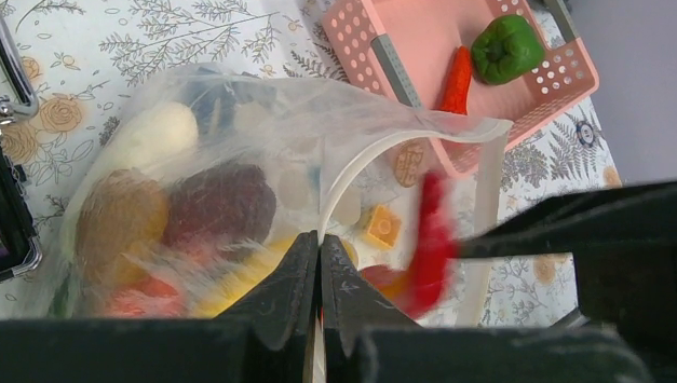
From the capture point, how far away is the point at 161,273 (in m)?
0.266

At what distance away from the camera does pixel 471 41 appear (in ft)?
1.898

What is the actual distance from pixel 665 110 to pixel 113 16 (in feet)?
2.330

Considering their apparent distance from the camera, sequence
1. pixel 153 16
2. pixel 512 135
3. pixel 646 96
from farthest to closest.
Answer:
pixel 646 96 → pixel 512 135 → pixel 153 16

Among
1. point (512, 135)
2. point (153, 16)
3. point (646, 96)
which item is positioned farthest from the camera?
point (646, 96)

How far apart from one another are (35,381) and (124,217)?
25.4 cm

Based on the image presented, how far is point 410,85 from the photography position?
400 millimetres

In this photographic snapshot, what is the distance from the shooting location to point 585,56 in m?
0.554

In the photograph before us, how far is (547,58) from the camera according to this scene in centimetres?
58.3

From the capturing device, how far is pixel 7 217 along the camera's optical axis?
10.71 inches

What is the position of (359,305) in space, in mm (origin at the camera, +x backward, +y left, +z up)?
(-88, -4, -21)

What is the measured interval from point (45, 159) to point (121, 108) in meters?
0.066

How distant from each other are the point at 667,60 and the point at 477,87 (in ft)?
0.980

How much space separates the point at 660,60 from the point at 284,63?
54.6 centimetres

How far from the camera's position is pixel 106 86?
353mm

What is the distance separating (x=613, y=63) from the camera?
2.287 feet

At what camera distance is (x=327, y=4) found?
0.479 m

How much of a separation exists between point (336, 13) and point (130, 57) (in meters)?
0.191

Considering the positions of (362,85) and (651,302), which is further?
(362,85)

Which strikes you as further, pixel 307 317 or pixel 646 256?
pixel 646 256

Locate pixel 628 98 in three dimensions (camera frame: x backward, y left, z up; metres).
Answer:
(-0.695, -0.431, 0.138)

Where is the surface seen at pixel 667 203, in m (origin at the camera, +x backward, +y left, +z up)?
(-0.159, -0.112, -0.004)

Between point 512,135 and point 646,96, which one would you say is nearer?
point 512,135
